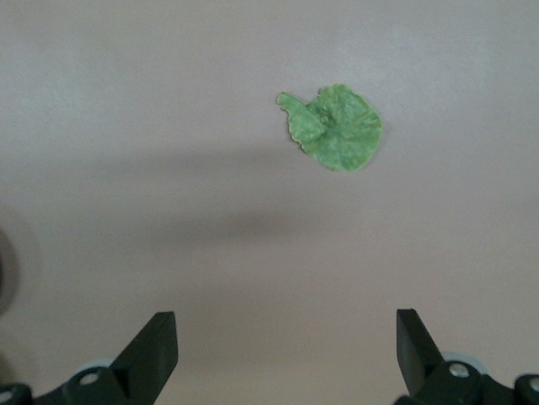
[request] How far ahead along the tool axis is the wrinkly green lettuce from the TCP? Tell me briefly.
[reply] It's 342 mm.
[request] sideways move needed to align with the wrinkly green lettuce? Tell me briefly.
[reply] Should be 46 mm to the right.
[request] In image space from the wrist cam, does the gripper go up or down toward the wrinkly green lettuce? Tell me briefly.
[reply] It has to go up to point at the wrinkly green lettuce.
